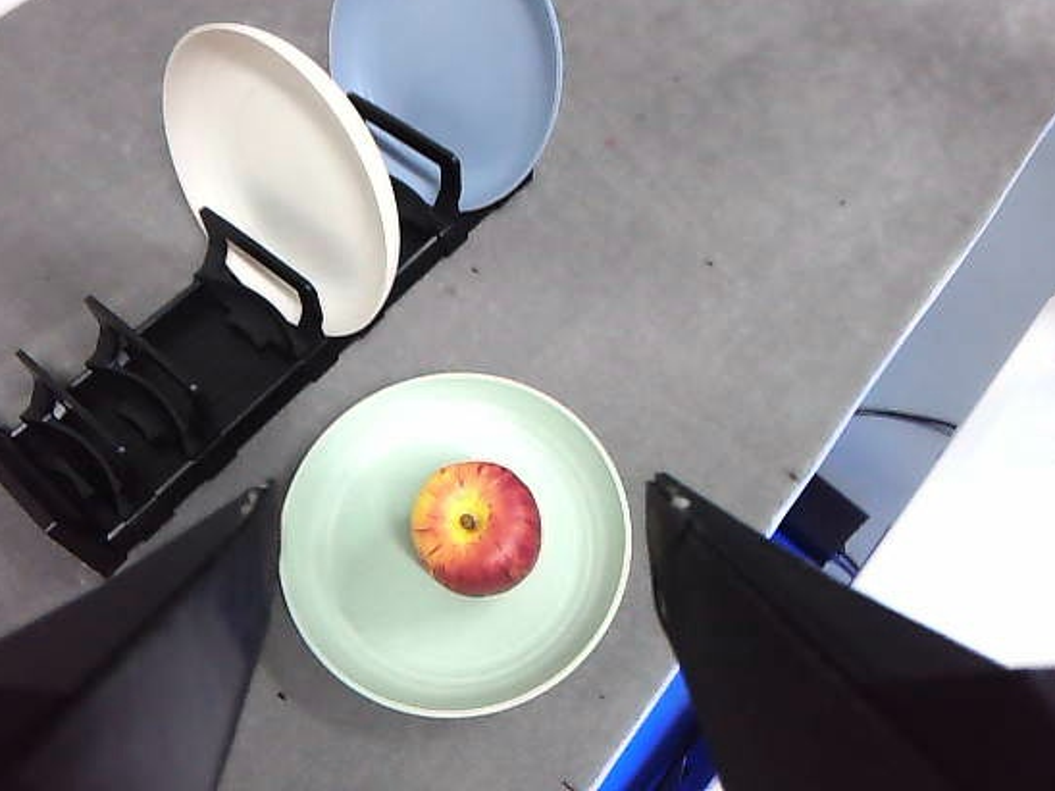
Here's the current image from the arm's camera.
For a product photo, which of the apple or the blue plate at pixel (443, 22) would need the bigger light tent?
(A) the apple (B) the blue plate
(B) the blue plate
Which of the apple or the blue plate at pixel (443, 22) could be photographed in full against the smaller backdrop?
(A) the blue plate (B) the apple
(B) the apple
